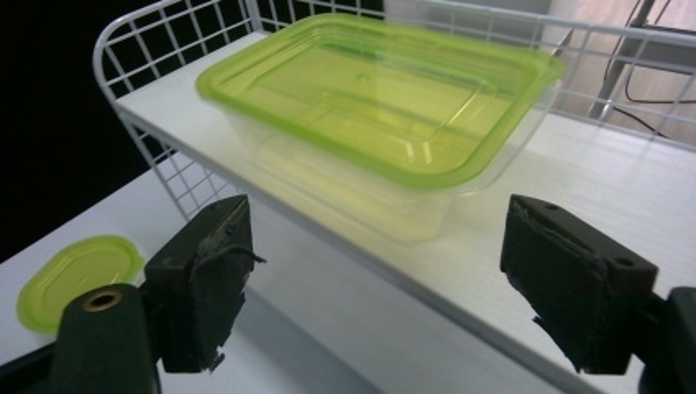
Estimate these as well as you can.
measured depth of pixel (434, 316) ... 12.9 in
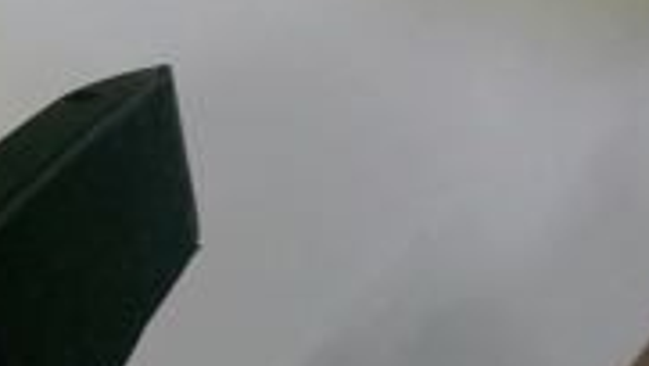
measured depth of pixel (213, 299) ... 5.9 in
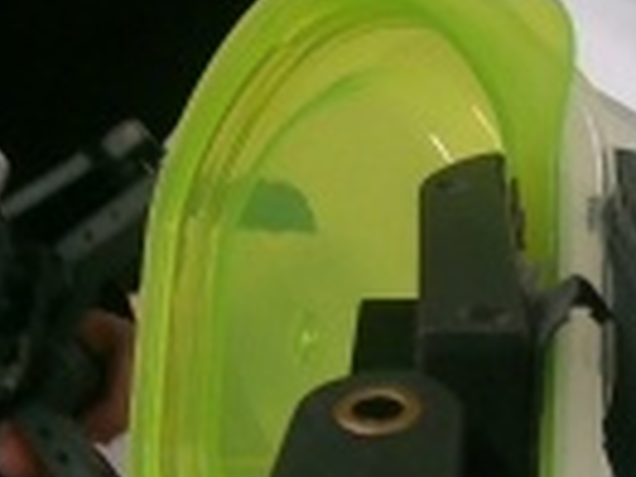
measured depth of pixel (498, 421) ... 3.3 in
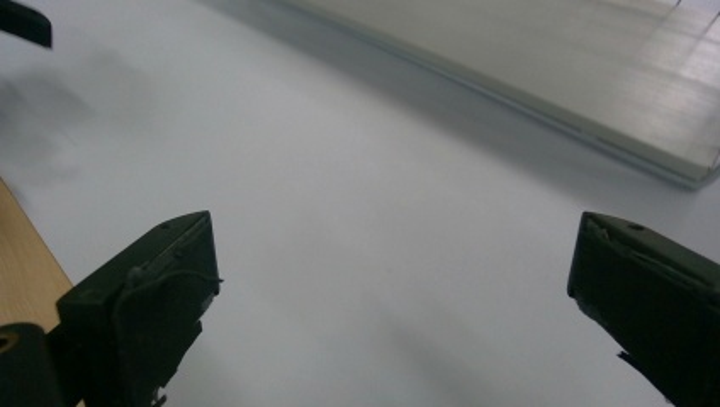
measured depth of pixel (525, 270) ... 7.0 in
